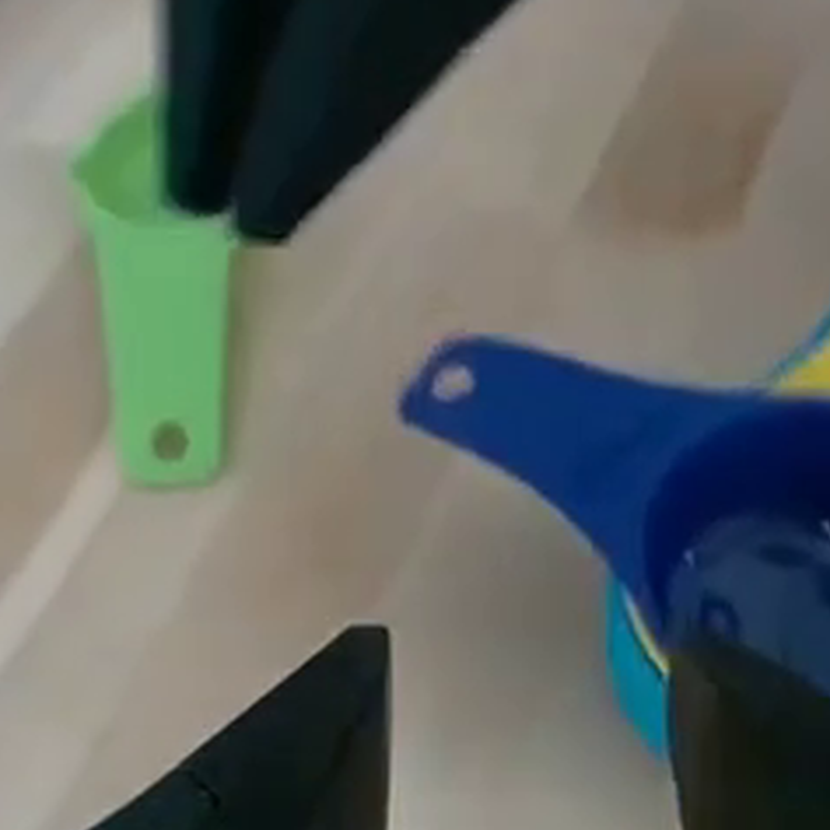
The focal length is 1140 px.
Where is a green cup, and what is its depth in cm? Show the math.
Position in the image: (155, 309)
Edges: (99, 301), (230, 282)
Apparent size = √((230 − 99)² + (301 − 282)²) = 132 px
Actual size ≈ 3.8 cm
Distance = focal length × actual size / apparent size = 1140 × 3.8 / 132 = 32.8 cm
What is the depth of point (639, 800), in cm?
26.8
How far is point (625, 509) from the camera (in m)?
0.220
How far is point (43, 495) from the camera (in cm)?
31.5
